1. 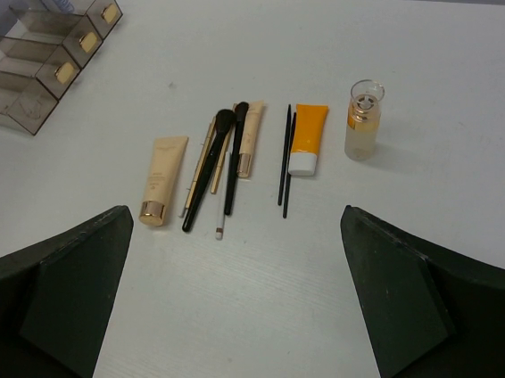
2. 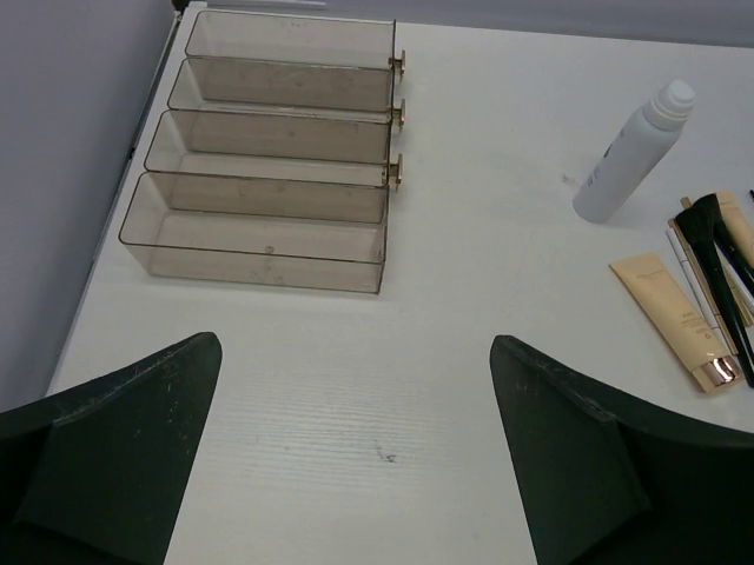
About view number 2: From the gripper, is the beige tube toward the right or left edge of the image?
right

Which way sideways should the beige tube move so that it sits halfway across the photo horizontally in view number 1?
right

